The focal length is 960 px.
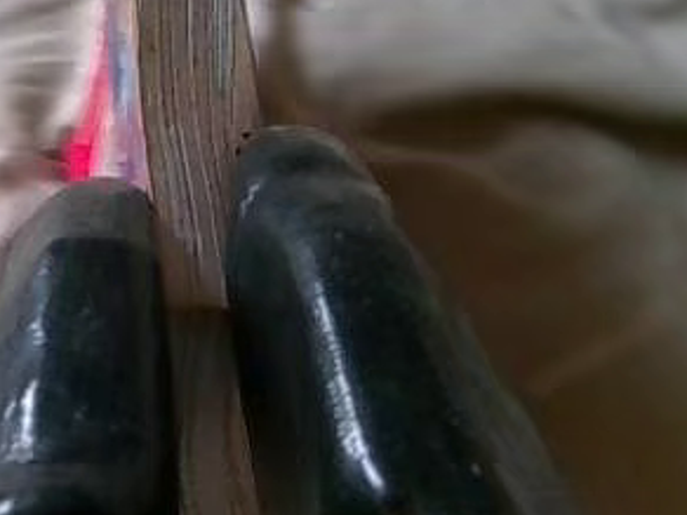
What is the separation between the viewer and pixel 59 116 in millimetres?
307

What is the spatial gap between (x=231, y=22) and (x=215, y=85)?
0.45 inches

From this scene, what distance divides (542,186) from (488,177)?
0.013 metres

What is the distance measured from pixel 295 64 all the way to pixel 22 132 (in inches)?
3.91

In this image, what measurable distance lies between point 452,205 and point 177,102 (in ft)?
0.498

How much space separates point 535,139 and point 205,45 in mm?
155

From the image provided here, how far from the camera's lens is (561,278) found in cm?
23.3

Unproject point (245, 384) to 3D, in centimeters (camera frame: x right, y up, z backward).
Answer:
(-0.9, -1.1, -8.0)

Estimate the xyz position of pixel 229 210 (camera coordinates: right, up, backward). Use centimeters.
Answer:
(-1.1, 0.4, -8.9)

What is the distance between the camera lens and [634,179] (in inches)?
9.44

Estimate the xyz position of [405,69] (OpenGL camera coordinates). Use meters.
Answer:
(0.016, 0.052, -0.269)

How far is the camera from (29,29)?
1.095ft

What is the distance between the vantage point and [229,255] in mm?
85

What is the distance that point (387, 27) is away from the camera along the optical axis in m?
0.281

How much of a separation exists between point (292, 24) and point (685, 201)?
123 millimetres

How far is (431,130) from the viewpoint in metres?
0.258

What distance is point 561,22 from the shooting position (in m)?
0.263

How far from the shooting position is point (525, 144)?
24.9 centimetres
